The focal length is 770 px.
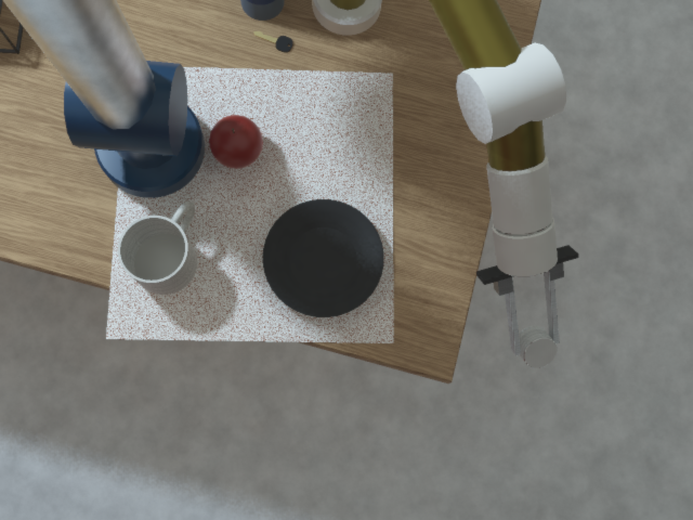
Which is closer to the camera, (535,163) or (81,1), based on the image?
(81,1)

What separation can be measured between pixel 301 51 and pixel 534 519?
1.04 metres

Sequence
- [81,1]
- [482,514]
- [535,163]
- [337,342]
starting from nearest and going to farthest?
[81,1] < [535,163] < [337,342] < [482,514]

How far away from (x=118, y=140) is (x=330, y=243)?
0.958 feet

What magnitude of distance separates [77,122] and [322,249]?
13.03 inches

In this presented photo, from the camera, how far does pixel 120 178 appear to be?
3.167 feet

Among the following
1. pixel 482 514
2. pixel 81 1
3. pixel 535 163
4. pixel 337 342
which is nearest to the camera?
pixel 81 1

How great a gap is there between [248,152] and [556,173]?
37.51 inches

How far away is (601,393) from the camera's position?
1.61m

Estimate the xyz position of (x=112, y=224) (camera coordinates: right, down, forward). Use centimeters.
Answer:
(-30.1, -4.5, 98.9)

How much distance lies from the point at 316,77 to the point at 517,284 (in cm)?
78.9

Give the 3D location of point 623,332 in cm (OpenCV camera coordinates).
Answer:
(58.9, 15.3, 163.8)

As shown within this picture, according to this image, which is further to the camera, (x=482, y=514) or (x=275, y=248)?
(x=482, y=514)

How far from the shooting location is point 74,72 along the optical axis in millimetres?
694

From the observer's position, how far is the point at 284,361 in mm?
1593

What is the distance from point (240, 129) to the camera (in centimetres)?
95.8

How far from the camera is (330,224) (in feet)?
3.26

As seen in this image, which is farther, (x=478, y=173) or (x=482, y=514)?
(x=482, y=514)

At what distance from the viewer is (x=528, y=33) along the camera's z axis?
3.529 ft

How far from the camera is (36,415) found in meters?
1.55

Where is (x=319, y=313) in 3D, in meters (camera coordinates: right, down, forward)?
(-0.033, 0.067, 0.956)

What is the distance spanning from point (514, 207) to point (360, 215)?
25.9 centimetres

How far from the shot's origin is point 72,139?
857 mm
